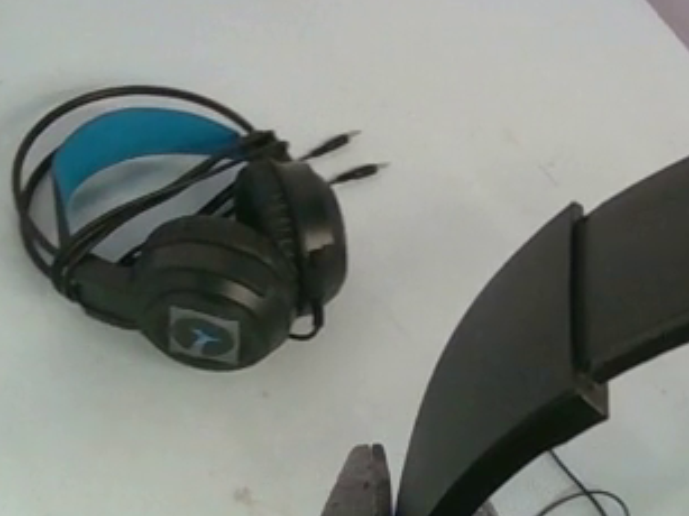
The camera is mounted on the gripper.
1. hey which is further back, the spot at column 508, row 48 or the spot at column 654, row 310
Reply in plain English.
The spot at column 508, row 48 lies farther out.
2. Which is farther out, the spot at column 687, row 191 or the spot at column 584, row 23? Reply in plain English.
Probably the spot at column 584, row 23.
3. Am I right that the spot at column 651, row 220 is closer to the camera than the spot at column 548, row 30, or not?
Yes
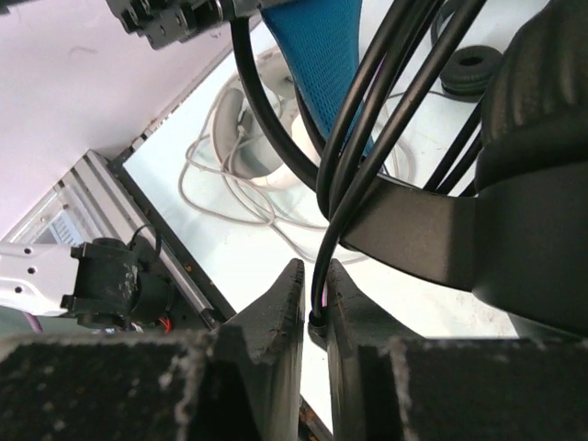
4. hey which is further back, the spot at column 231, row 113 or the spot at column 40, row 307
Reply in plain English.
The spot at column 231, row 113 lies farther out.
5. Which is farther out, the spot at column 169, row 163 or the spot at column 465, row 416? Reply in plain English.
Probably the spot at column 169, row 163.
6. Am I right that the spot at column 19, row 366 is closer to the camera than the spot at column 50, row 95, or not?
Yes
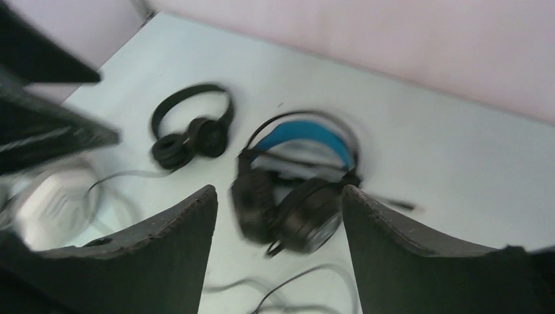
7. hey which is further back, the spot at column 133, row 178 or the spot at column 224, row 264
Reply in plain English.
The spot at column 133, row 178 lies farther out.
8. Which is farther out, the spot at column 222, row 68 or the spot at column 54, row 50? Reply in plain English.
Probably the spot at column 222, row 68.
9. Am I right that the spot at column 124, row 271 is closer to the camera than the spot at column 419, row 135, or not?
Yes
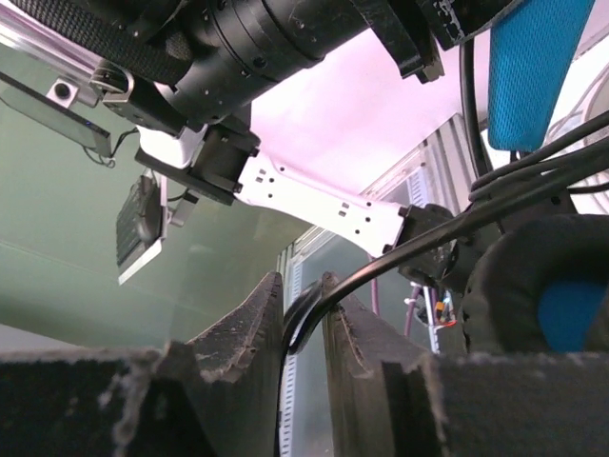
10. hey which is further back, the spot at column 521, row 81 or the spot at column 435, row 184
Reply in plain English.
The spot at column 435, row 184 lies farther out.
11. Which is farther out, the spot at column 256, row 246 or the spot at column 363, row 140? Reply in plain English.
Probably the spot at column 256, row 246.
12. Am I right that the spot at column 371, row 345 is closer to the camera than the spot at column 587, row 247, or not?
Yes
